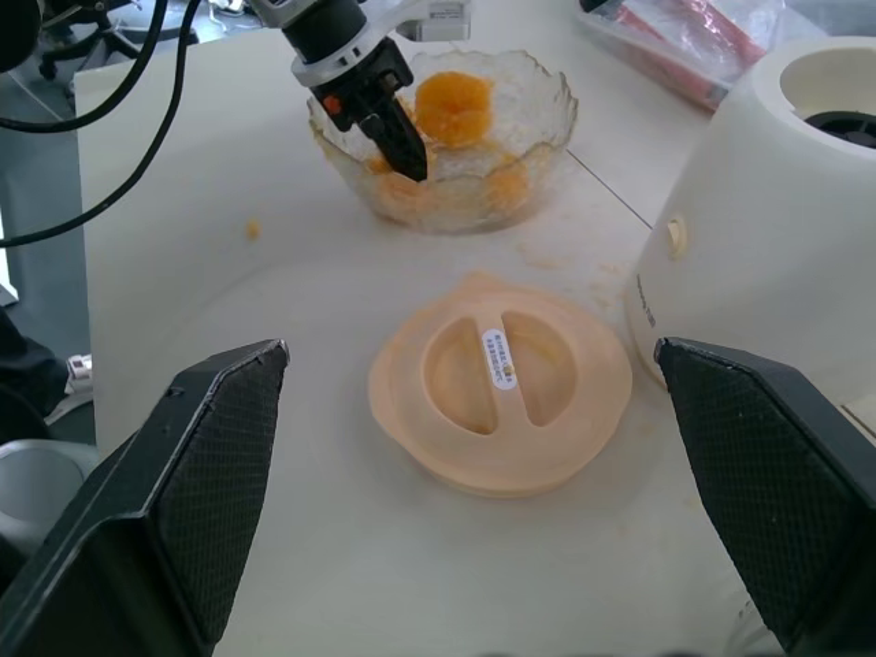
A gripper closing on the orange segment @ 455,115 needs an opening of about 5.7cm.
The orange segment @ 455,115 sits 41.5cm from the camera.
